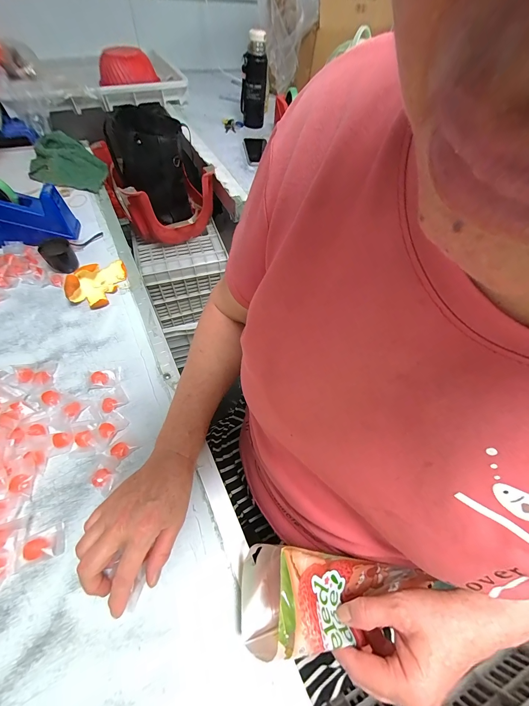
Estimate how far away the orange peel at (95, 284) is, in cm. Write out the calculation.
Edge pixels: (64, 280), (126, 280)
Real size ≈ 11.7 cm
Apparent size = 126 - 64 = 62 px
Focal length ≈ 270 px
Depth = focal length * real size / apparent size = 270 * 11.7 / 62 = 51.0 cm
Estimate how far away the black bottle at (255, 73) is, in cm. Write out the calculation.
Edge pixels: (256, 28), (252, 128)
Real size ≈ 32.4 cm
Apparent size = sqrt((256 - 252)^2 + (128 - 28)^2) = 100 px
Depth = focal length * real size / apparent size = 270 * 32.4 / 100 = 87.5 cm
